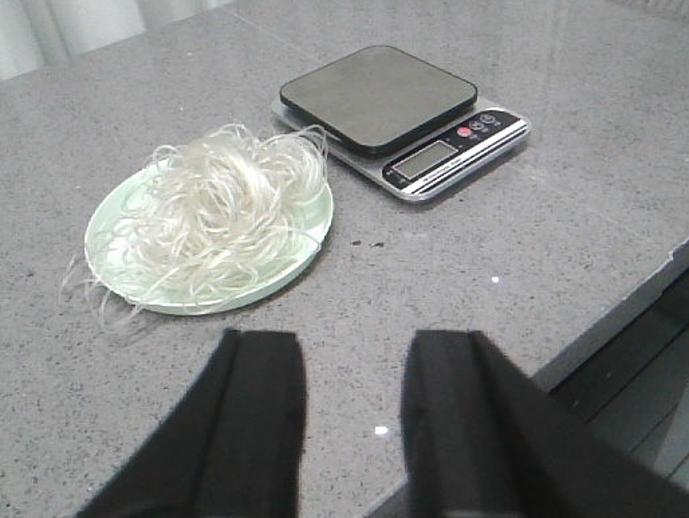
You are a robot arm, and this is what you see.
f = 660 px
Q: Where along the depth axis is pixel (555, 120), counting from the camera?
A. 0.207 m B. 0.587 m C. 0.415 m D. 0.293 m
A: B
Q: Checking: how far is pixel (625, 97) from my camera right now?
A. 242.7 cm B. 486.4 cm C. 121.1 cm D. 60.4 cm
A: D
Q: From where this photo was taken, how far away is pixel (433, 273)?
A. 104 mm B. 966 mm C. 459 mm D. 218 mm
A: C
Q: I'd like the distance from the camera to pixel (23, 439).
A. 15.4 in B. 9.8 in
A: A
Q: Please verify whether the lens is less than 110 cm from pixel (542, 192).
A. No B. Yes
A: B
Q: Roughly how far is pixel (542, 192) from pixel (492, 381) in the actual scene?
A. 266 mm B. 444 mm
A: B
